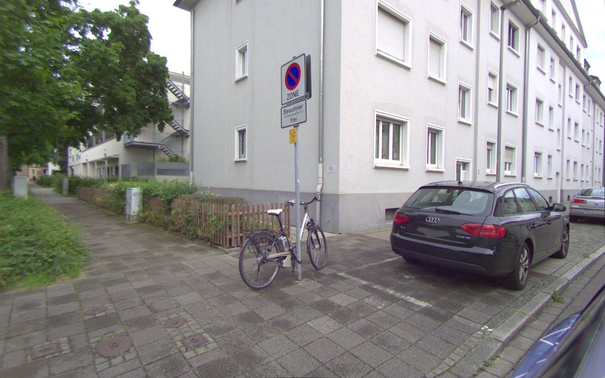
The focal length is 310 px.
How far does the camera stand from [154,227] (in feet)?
29.0

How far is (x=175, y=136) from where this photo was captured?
31.4 metres

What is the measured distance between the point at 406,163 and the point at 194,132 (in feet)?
34.2

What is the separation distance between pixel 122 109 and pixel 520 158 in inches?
851

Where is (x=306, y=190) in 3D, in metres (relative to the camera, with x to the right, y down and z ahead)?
(0.23, 0.15, 8.98)

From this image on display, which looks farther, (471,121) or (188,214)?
(471,121)

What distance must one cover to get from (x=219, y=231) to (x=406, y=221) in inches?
141

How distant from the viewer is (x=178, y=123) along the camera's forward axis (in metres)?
31.5

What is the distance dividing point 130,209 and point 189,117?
24.6 feet

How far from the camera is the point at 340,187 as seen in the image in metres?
8.06

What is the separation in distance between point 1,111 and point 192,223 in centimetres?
554

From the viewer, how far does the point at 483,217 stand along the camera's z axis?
397cm

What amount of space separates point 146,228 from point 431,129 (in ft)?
32.5

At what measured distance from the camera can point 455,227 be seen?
13.7 feet

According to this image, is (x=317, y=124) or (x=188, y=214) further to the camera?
(x=317, y=124)

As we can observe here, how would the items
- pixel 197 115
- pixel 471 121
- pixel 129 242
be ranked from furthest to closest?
1. pixel 197 115
2. pixel 471 121
3. pixel 129 242

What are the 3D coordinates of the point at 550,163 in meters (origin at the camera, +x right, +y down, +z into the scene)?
(16.23, -1.38, 20.15)

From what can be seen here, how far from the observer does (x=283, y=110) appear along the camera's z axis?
4.72 m

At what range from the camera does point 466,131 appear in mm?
12913

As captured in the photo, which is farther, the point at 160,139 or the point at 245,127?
the point at 160,139

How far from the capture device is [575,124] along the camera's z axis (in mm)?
24476

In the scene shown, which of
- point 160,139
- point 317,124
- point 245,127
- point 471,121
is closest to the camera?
point 317,124

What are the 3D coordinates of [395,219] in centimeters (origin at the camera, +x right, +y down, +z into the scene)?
(155, 52, 497)
